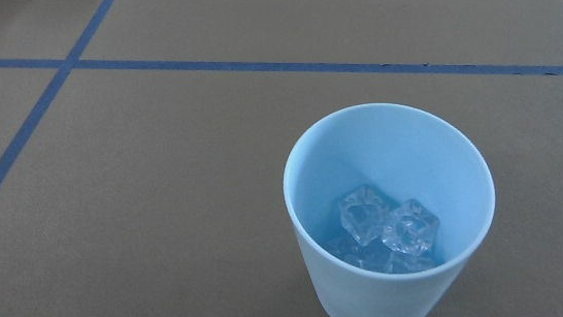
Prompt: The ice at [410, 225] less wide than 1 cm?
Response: No.

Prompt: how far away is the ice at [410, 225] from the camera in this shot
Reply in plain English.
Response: The estimated depth of the ice at [410, 225] from the camera is 21.6 cm.

